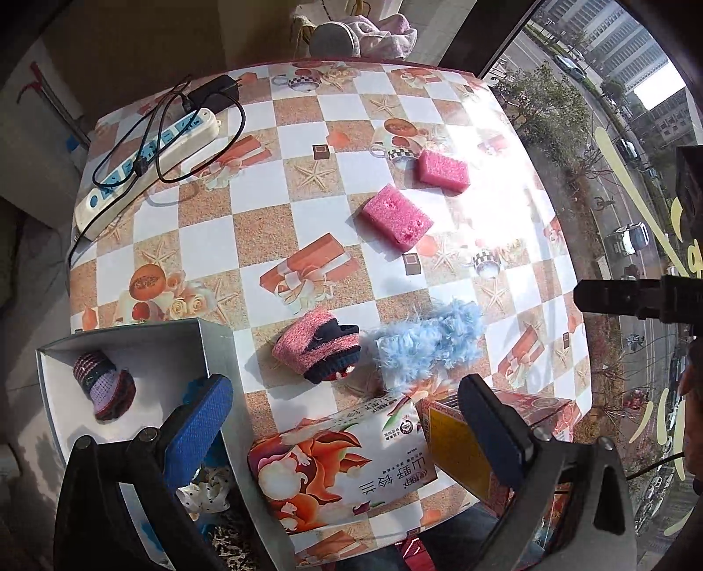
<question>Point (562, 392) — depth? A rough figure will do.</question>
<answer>It's roughly 0.32 metres from the lens.</answer>
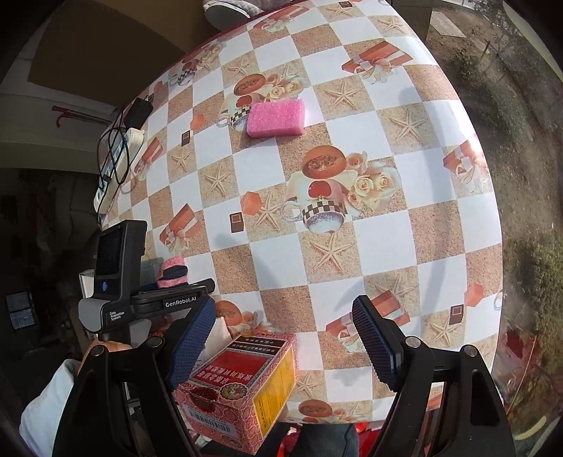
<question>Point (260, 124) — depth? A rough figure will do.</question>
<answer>It's roughly 0.24 metres from the lens.</answer>
